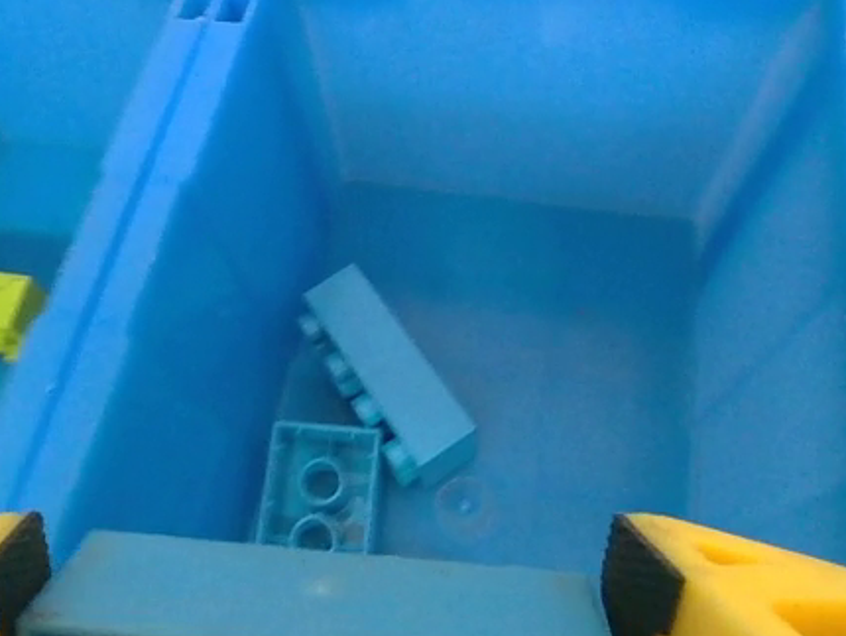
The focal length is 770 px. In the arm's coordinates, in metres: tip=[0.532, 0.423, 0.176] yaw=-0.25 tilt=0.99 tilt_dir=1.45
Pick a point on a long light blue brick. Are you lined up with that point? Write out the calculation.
Long light blue brick: at (317, 603)
Where the gripper would land if it went straight down: (327, 550)
Gap right in the picture ≈ 0.001 m
Gap up in the picture ≈ -0.007 m
Picture right, in the arm's axes = (cos(yaw), sin(yaw)) = (cos(-0.25), sin(-0.25)) = (0.969, -0.247)
Picture up, in the arm's axes = (-sin(yaw), cos(yaw)) = (0.247, 0.969)
Move = gap right · picture right + gap up · picture up = 0.001 · (0.969, -0.247) + (-0.007) · (0.247, 0.969) = (-0.001, -0.007) m
Goal = tip + move = (0.532, 0.423) + (-0.001, -0.007) = (0.531, 0.416) m
Length of the move = √((-0.001)² + (-0.007)²) = 0.007 m
Lined up (within 0.02 m)? 0.007 < 0.02, so yes
